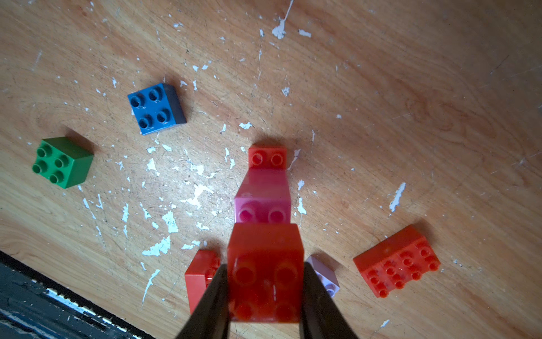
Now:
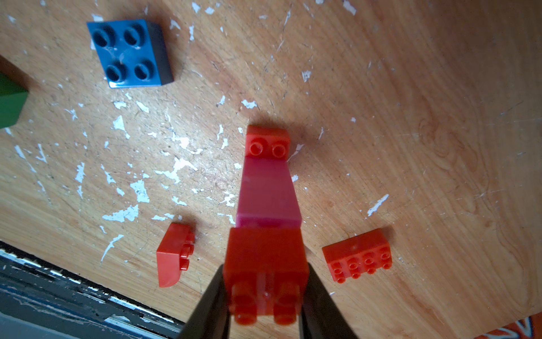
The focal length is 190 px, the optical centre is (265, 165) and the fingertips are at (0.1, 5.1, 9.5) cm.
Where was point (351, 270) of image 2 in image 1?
[391, 277]
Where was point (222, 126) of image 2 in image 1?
[227, 149]
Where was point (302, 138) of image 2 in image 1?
[297, 144]
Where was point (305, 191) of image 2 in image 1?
[314, 195]
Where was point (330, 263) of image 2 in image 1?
[364, 273]
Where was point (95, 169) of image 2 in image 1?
[136, 208]
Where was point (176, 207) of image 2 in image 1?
[201, 233]
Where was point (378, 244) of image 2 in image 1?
[413, 240]
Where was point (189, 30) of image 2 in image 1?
[193, 83]
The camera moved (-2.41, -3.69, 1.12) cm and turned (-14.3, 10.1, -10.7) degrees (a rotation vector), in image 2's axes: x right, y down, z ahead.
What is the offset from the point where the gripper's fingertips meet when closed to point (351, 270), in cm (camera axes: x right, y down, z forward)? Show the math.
Match in image 1: (391, 277)
Lens distortion: small
Without the rotation = (391, 277) rotated by (14.3, -10.1, 10.7) degrees = (323, 229)
Parallax in y = 229 - 270 = -41 px
Pixels from centre = 229 - 165 = 64 px
Depth = (focal length × move down - pixels from centre × move ahead) / parallax = (190 × (-3.69) - 64 × 1.12) / (-41) = (-701.1 - 71.68) / (-41) = -772.78 / (-41) = 18.8 cm
Right of the camera ≈ 8.6 cm
Down from the camera ≈ 9.6 cm
Offset = (right, down, depth) - fingertips = (8.6, 9.6, 18.8) - (0.1, 5.1, 9.5) = (8.5, 4.5, 9.3) cm
Between the fingers? no
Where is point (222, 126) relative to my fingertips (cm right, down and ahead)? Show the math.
Match in image 1: (227, 149)
Lens distortion: small
Without the rotation = (227, 149) rotated by (14.3, -10.1, 10.7) degrees = (196, 86)
Parallax in y = 86 - 126 = -40 px
Pixels from centre = 86 - 165 = -79 px
Depth = (focal length × move down - pixels from centre × move ahead) / parallax = (190 × (-3.69) - (-79) × 1.12) / (-40) = (-701.1 - (-88.48)) / (-40) = -612.62 / (-40) = 15.3 cm
Right of the camera ≈ -3.5 cm
Down from the camera ≈ -2.9 cm
Offset = (right, down, depth) - fingertips = (-3.5, -2.9, 15.3) - (0.1, 5.1, 9.5) = (-3.6, -8.0, 5.8) cm
Between the fingers? no
